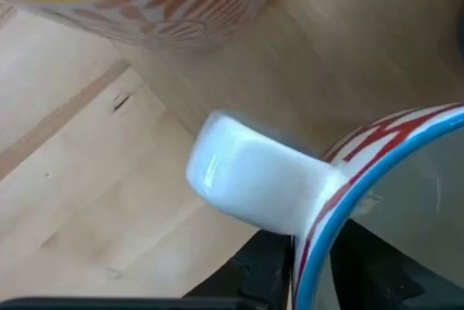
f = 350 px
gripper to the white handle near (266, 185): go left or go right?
Left, no doubt.
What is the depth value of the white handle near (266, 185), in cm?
It's roughly 8.5 cm from the lens.
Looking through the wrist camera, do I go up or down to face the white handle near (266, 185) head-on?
Up, in its own frame.
